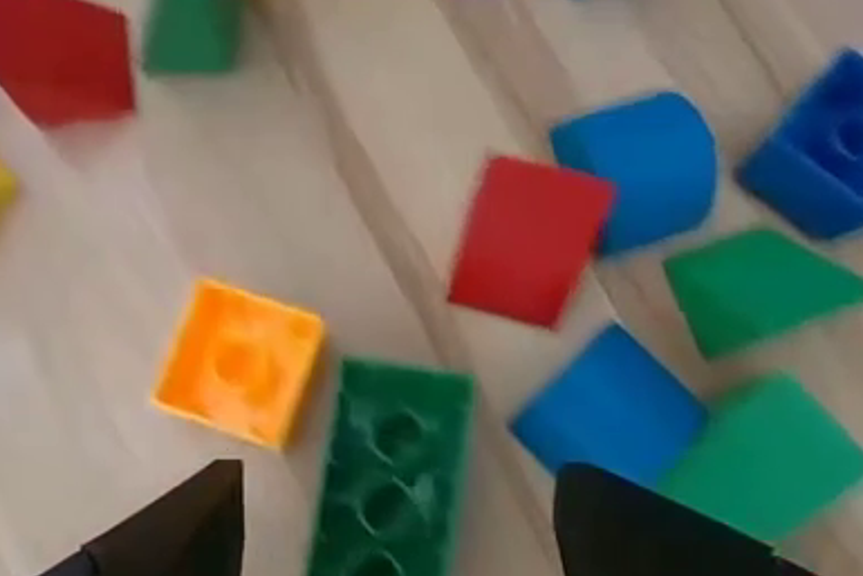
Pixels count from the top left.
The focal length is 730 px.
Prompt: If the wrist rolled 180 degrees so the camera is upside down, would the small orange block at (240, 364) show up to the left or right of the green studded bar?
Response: right

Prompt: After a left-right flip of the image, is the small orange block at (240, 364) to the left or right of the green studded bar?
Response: right

